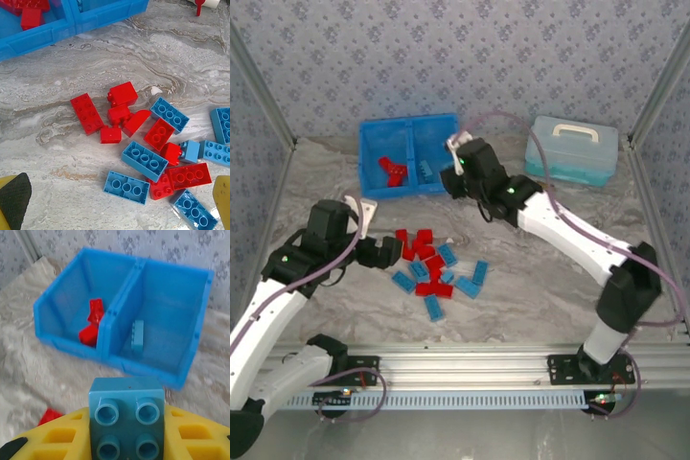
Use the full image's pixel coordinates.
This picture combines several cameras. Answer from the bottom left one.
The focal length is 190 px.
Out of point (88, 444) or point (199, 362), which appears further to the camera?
point (199, 362)

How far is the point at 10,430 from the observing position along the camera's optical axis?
351 mm

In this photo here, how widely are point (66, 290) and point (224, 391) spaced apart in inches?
15.40

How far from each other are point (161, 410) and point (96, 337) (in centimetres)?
33.8

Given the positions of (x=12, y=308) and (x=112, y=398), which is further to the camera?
(x=12, y=308)

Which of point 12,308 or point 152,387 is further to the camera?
point 12,308

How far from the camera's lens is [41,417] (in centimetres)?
35.7

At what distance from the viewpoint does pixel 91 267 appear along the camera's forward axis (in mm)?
473

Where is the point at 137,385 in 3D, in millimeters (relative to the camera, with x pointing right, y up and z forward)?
(10, -18, 82)

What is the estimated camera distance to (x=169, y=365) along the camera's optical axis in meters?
0.385

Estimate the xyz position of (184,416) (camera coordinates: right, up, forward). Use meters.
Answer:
(0.029, -0.030, 0.076)

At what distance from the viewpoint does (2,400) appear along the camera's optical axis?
383 mm

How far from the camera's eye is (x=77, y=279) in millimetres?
451

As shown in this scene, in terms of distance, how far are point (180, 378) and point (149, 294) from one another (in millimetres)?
245

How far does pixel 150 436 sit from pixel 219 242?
41.4cm

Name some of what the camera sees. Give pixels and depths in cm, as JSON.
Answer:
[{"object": "glossy light-blue four-stud lego", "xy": [127, 414], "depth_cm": 7.7}]

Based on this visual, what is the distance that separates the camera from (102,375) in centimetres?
39.2

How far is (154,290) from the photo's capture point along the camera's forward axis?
450 millimetres
